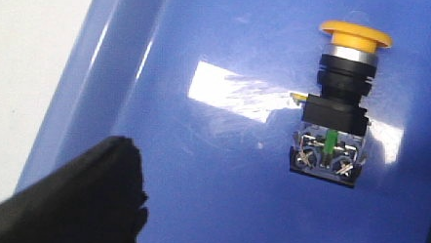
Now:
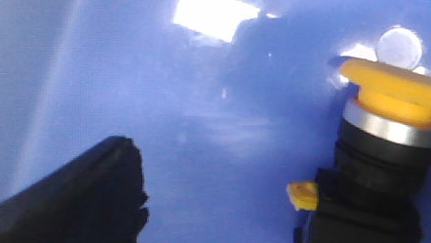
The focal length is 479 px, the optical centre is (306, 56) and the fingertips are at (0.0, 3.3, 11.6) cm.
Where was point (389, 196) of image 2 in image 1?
[349, 92]
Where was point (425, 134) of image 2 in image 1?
[370, 57]
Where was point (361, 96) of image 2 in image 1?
[333, 39]
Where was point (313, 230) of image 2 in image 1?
[304, 112]
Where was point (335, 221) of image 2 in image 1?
[317, 106]
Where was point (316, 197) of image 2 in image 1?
[306, 95]
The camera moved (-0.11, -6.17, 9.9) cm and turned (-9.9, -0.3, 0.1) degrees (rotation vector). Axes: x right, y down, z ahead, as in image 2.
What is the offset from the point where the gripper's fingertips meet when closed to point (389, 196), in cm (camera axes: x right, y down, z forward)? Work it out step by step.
Match in image 1: (349, 92)
Lens distortion: small
Without the rotation = (349, 92) rotated by (9.9, 0.3, -0.1) degrees = (352, 9)
Parallax in y = 9 - 196 = -187 px
Pixels from centre = 9 - 56 = -47 px
Depth = (focal length × move down - pixels from centre × move ahead) / parallax = (479 × (-6.17) - (-47) × 9.9) / (-187) = (-2955.43 - (-465.3)) / (-187) = -2490.13 / (-187) = 13.3 cm
Right of the camera = (x - centre x) × depth / focal length = (389 - 306) × 13.3 / 479 = 2.3 cm
Down from the camera = (y - centre y) × depth / focal length = (196 - 56) × 13.3 / 479 = 3.9 cm
From the fingertips = (right, down, depth) - fingertips = (2.3, 3.9, 13.3) - (0.0, 3.3, 11.6) = (2.3, 0.6, 1.7) cm
Would closing now pinch that exact spot? maybe
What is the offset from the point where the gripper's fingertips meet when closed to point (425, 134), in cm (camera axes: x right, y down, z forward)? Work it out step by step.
Match in image 1: (370, 57)
Lens distortion: small
Without the rotation = (370, 57) rotated by (9.9, 0.3, -0.1) degrees = (373, -27)
Parallax in y = -27 - 134 = -161 px
Pixels from centre = -27 - 56 = -83 px
Depth = (focal length × move down - pixels from centre × move ahead) / parallax = (479 × (-6.17) - (-83) × 9.9) / (-161) = (-2955.43 - (-821.7)) / (-161) = -2133.73 / (-161) = 13.3 cm
Right of the camera = (x - centre x) × depth / focal length = (425 - 306) × 13.3 / 479 = 3.3 cm
Down from the camera = (y - centre y) × depth / focal length = (134 - 56) × 13.3 / 479 = 2.2 cm
From the fingertips = (right, down, depth) - fingertips = (3.3, 2.2, 13.3) - (0.0, 3.3, 11.6) = (3.3, -1.1, 1.7) cm
Would closing now pinch that exact spot? no
